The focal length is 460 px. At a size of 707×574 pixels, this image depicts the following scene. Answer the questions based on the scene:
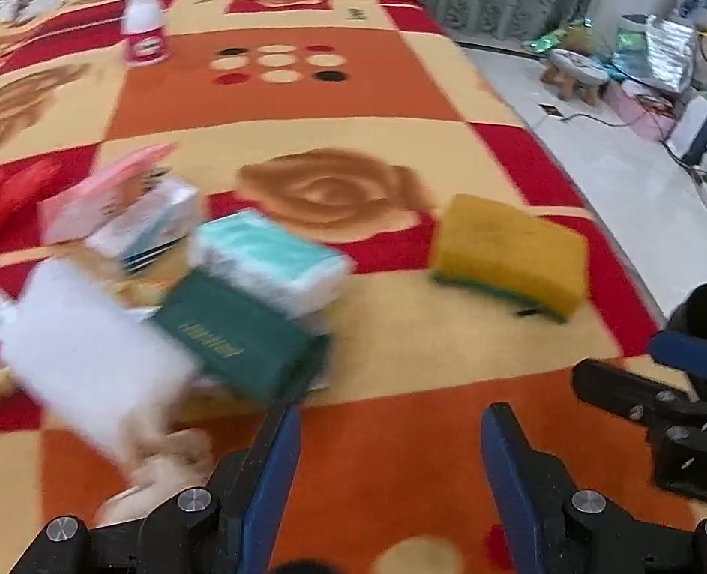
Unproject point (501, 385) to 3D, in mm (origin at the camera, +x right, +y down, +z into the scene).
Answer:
(79, 53, 235)

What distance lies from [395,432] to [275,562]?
3.31 inches

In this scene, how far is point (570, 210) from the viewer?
34.3cm

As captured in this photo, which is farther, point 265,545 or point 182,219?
point 182,219

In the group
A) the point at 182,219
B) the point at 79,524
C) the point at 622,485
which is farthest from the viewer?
the point at 182,219

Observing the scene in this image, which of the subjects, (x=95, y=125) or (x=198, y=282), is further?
(x=95, y=125)

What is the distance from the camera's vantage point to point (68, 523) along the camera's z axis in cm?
6.7

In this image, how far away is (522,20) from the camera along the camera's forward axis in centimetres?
196.8

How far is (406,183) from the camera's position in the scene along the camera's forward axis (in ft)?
1.108

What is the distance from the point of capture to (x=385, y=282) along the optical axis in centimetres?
27.4

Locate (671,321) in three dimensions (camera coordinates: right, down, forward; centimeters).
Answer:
(26.7, 2.7, 32.3)

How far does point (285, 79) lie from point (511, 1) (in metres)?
2.061

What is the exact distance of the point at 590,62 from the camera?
5.368 feet

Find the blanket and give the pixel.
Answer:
(396,115)

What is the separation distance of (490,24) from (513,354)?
2.262 metres

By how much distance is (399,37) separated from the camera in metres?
0.548

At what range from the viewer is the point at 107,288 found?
22.7 centimetres

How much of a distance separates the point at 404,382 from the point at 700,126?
189.0 cm
